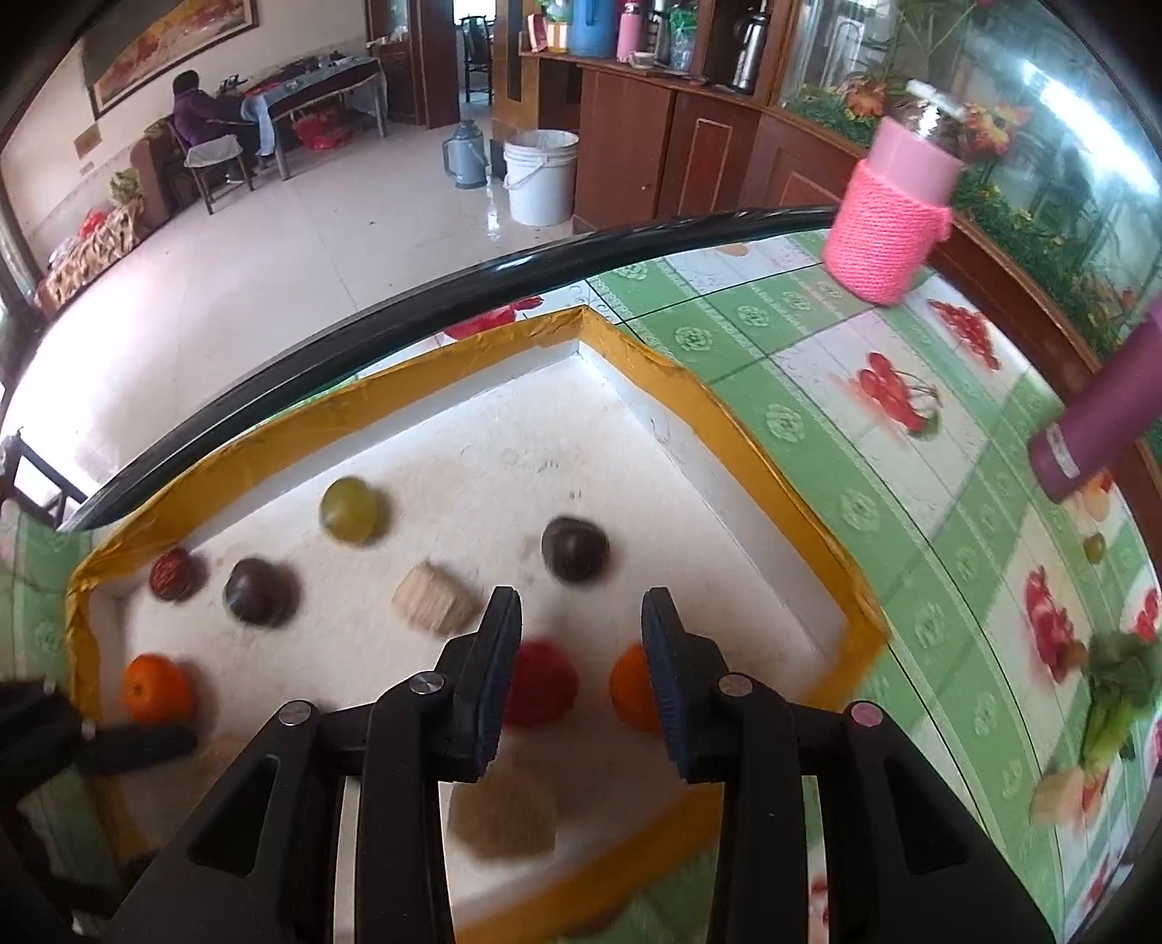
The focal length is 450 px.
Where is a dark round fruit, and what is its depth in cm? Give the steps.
Position in the image: (574, 549)
Endpoints: (541, 544), (608, 558)
Apparent size = √((608 - 541)² + (558 - 544)²) = 68 px
Real size ≈ 2.4 cm
Depth = focal length × real size / apparent size = 450 × 2.4 / 68 = 15.9 cm
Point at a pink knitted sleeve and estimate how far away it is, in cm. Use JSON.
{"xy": [881, 237], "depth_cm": 22.6}
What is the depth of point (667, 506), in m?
0.18
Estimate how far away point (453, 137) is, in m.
1.60
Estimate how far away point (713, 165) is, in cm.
100.2
